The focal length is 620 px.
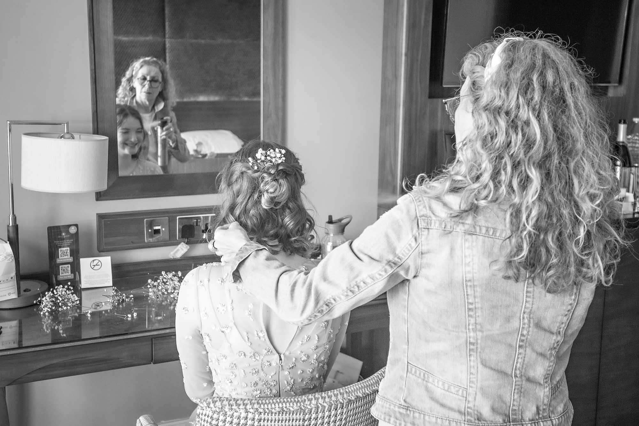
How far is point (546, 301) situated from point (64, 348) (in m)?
1.26

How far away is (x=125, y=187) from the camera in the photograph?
2.22 meters

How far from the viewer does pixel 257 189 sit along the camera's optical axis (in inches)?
58.9

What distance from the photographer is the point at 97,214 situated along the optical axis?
2.20 meters

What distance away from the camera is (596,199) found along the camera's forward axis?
3.31 ft

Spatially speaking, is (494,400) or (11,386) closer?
(494,400)

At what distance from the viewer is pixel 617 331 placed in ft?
8.34

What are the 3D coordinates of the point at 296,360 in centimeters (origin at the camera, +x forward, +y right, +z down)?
(145, -6, 35)

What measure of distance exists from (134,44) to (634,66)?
7.18 feet

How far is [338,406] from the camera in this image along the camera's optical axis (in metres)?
1.21

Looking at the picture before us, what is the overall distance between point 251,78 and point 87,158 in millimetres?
708

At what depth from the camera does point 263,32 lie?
2.31m

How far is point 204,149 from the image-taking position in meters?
2.31

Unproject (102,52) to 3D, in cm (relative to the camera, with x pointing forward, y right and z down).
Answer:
(208, -73, -54)

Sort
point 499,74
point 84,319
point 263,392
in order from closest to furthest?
point 499,74 → point 263,392 → point 84,319

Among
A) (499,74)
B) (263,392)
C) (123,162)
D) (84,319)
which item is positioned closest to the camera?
(499,74)

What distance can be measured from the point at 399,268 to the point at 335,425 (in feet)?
1.26

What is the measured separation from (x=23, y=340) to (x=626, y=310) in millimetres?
2239

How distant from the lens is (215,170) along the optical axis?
2352 mm

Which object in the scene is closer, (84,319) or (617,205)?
(617,205)

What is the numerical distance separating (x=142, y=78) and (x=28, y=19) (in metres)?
0.39

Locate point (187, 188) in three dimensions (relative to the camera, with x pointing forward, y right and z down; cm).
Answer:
(232, -50, -9)

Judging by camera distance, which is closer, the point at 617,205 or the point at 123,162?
the point at 617,205
